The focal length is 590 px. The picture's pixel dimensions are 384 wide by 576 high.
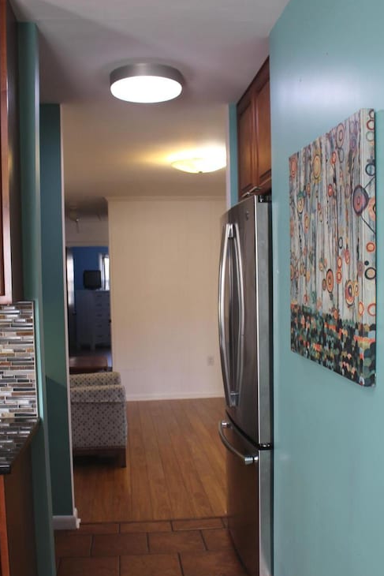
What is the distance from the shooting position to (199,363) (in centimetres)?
724

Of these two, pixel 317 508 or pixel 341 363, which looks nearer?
pixel 341 363

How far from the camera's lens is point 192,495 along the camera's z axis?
12.8 ft

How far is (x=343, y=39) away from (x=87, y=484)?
3470 millimetres

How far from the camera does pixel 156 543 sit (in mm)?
3176

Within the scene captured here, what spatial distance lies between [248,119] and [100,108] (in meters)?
0.88

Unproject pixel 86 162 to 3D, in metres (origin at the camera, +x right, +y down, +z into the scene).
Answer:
(-0.86, -1.02, 4.88)

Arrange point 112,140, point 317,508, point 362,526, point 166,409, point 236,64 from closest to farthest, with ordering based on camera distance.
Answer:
point 362,526 < point 317,508 < point 236,64 < point 112,140 < point 166,409

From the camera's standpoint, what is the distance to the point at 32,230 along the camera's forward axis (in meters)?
2.31

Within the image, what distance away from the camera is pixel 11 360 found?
2.35 meters

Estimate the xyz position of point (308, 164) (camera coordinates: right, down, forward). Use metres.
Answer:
(0.37, -0.39, 1.93)

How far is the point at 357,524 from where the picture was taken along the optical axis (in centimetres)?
159

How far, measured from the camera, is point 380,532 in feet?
4.73

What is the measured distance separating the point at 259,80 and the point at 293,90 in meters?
0.71

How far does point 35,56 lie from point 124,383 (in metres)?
5.16

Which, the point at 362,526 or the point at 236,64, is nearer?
the point at 362,526

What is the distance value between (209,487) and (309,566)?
205 centimetres

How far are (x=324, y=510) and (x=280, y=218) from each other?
113cm

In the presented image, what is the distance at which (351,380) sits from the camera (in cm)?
158

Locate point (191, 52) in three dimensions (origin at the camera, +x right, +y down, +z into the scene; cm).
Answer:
(0, -103, 266)

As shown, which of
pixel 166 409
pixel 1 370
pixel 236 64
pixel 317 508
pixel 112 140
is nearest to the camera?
pixel 317 508

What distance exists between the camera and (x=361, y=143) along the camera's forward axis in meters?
1.48
